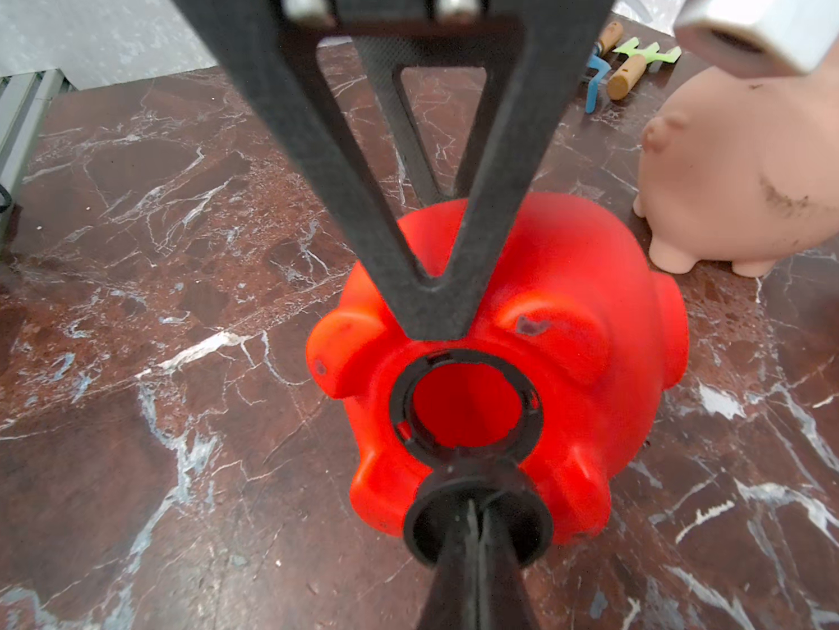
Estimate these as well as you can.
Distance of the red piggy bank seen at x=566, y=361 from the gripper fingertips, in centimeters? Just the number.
4.3
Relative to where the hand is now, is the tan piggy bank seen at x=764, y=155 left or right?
right
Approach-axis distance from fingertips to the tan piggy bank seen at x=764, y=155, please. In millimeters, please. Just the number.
127
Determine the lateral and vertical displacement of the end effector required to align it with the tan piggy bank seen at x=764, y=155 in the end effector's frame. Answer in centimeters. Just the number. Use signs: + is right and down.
13.6, -6.5
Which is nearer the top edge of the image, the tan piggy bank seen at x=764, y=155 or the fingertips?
the tan piggy bank seen at x=764, y=155
